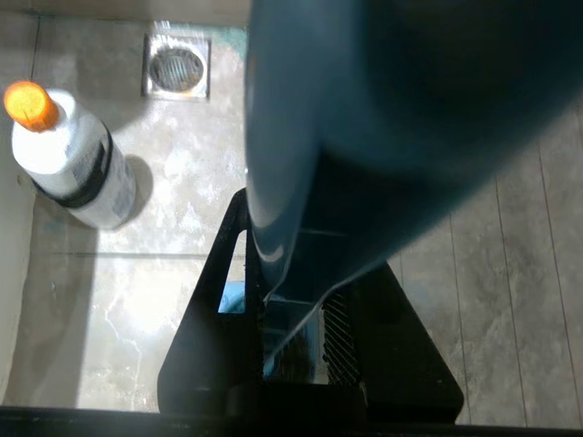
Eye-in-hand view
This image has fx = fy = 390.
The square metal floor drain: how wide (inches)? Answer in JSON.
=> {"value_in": 3.9}
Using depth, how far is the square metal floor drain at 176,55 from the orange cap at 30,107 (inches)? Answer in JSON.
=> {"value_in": 14.3}
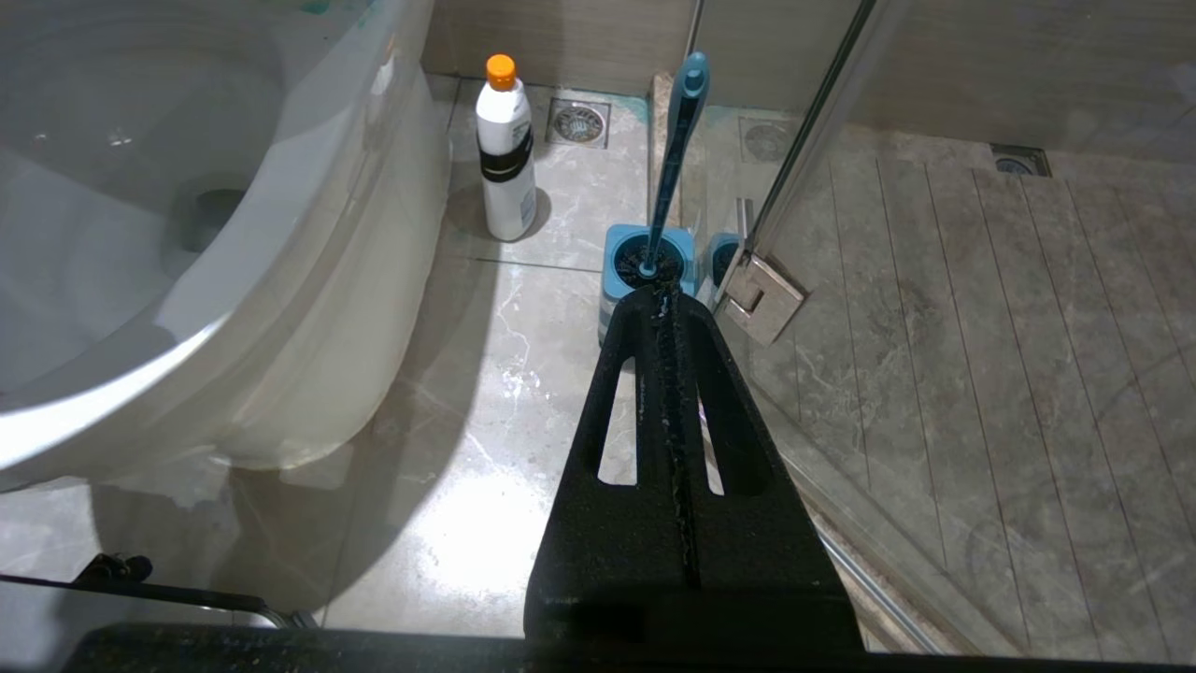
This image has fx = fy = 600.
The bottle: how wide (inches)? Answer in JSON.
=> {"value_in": 2.6}
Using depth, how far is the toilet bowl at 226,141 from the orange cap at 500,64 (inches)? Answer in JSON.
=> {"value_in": 11.5}
